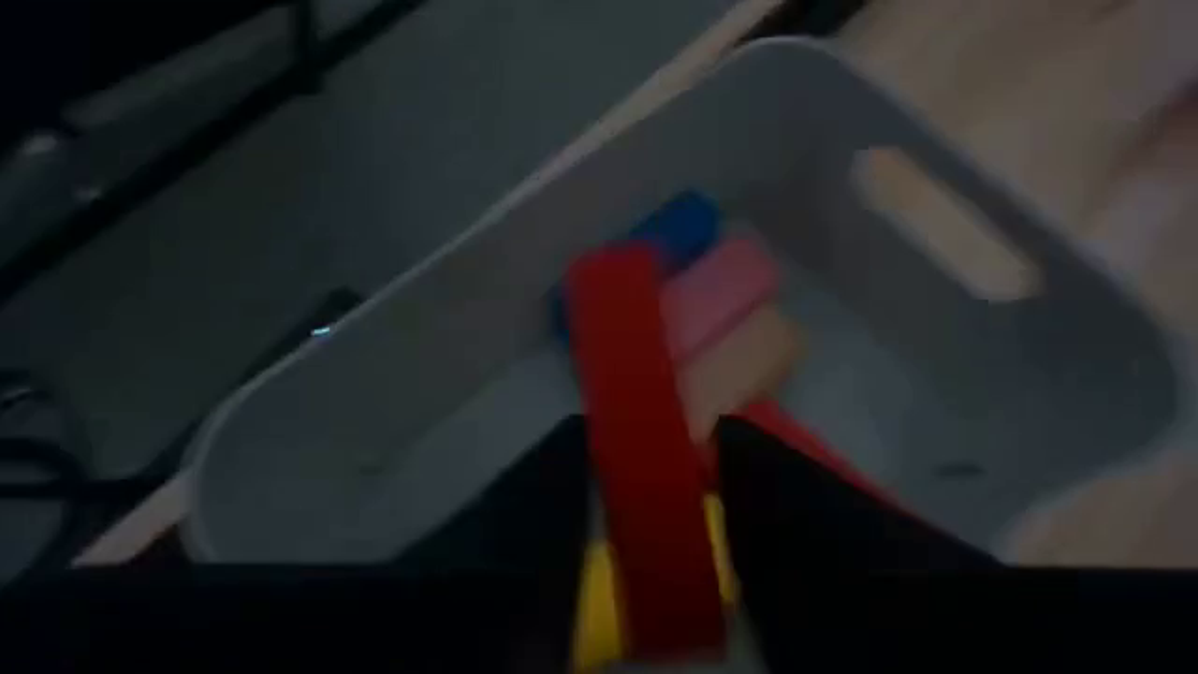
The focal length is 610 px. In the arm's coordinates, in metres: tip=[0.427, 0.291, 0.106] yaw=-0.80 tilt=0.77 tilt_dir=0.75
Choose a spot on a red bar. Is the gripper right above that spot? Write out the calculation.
Red bar: pixel (633, 422)
Where the gripper would land: (659, 448)
Offset right in the image ≈ -0.006 m
Offset up in the image ≈ 0.000 m
Image right, in the arm's axes = (cos(yaw), sin(yaw)) = (cos(-0.80), sin(-0.80)) = (0.697, -0.717)
Image up, in the arm's axes = (-sin(yaw), cos(yaw)) = (0.717, 0.697)
Move = offset right · image right + offset up · image up = -0.006 · (0.697, -0.717) + 0.000 · (0.717, 0.697) = (-0.004, 0.004) m
Target = tip + move = (0.427, 0.291) + (-0.004, 0.004) = (0.423, 0.295) m
Length of the move = √((-0.004)² + 0.004²) = 0.006 m
Lined up (within 0.02 m)? 0.006 < 0.02, so yes
